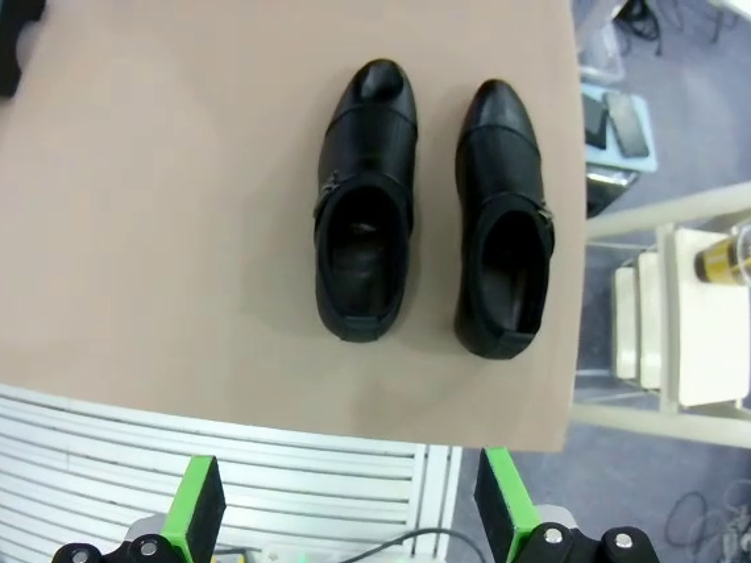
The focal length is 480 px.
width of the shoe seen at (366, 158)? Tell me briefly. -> I'd say 7.4 cm.
